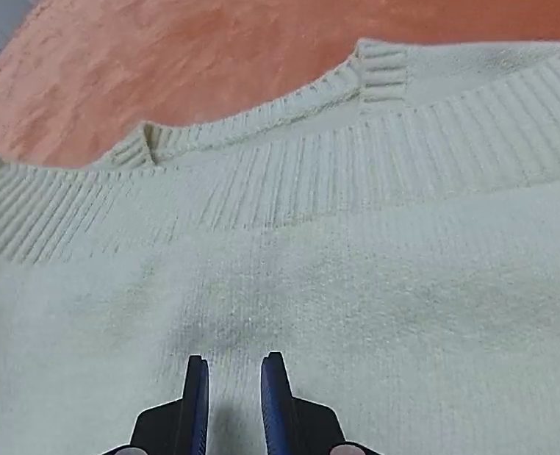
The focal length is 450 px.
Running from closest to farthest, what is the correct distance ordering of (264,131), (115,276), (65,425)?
(65,425)
(115,276)
(264,131)

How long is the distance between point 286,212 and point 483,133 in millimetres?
87

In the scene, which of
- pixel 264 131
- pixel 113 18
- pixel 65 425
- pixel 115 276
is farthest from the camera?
pixel 113 18

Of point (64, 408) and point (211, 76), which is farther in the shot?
point (211, 76)

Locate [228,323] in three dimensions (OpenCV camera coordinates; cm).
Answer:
(-1.8, 3.3, 15.7)

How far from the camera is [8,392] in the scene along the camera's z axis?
159mm

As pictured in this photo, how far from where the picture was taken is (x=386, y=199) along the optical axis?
0.558 ft

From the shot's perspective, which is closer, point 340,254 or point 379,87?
point 340,254

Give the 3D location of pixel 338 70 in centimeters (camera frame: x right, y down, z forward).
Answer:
(3.1, -8.0, 22.2)

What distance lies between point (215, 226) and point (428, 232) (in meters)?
0.087

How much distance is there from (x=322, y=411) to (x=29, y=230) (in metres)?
0.189

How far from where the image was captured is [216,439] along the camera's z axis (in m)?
0.129

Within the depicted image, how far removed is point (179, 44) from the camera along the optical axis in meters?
0.338

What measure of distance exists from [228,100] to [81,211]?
0.354ft

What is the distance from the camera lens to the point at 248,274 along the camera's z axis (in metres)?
0.168

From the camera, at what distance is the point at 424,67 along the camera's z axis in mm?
198

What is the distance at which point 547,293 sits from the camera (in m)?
0.121

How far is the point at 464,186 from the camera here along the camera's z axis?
160mm

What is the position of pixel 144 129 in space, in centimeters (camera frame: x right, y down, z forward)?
(-7.8, -5.9, 25.5)

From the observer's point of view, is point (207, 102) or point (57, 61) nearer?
point (207, 102)

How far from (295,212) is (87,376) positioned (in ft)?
0.343

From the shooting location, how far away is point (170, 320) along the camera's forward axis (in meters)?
0.164

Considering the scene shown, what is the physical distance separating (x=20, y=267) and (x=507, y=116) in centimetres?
23.6
